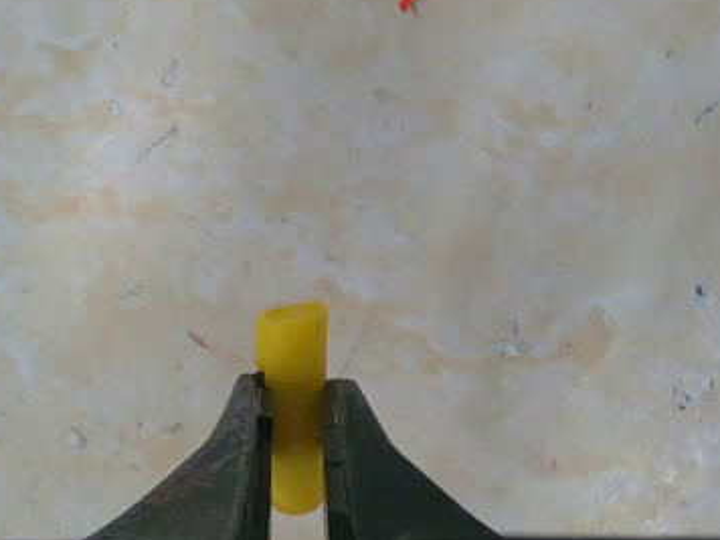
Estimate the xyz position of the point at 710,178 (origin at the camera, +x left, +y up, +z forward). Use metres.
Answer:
(-0.111, 0.029, 0.254)

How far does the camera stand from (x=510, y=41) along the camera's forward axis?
0.865 ft

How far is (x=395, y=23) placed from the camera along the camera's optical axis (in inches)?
10.67

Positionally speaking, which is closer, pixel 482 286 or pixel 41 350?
pixel 482 286

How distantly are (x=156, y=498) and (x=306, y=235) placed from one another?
199 millimetres

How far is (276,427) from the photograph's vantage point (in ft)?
0.38

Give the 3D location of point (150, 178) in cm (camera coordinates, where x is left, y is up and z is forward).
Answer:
(7.8, 3.4, 29.3)

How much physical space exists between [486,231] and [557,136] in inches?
1.51

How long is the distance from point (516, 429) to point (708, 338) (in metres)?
0.07

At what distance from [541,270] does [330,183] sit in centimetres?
7.8

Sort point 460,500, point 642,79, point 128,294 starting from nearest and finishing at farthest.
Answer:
1. point 642,79
2. point 460,500
3. point 128,294

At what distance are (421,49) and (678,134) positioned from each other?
0.09 metres

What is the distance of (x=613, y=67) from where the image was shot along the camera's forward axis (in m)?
0.26

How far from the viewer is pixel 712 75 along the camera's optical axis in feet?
0.83

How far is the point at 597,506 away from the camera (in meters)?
0.27

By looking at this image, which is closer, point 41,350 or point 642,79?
point 642,79

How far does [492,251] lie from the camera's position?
26.9cm

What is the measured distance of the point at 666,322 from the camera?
0.851 ft

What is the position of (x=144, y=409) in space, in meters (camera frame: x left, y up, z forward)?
(0.083, -0.053, 0.300)

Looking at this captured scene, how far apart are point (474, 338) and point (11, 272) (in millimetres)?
182

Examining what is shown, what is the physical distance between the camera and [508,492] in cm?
27.3

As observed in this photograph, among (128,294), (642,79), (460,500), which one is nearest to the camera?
(642,79)

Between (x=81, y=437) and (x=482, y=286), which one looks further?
(x=81, y=437)
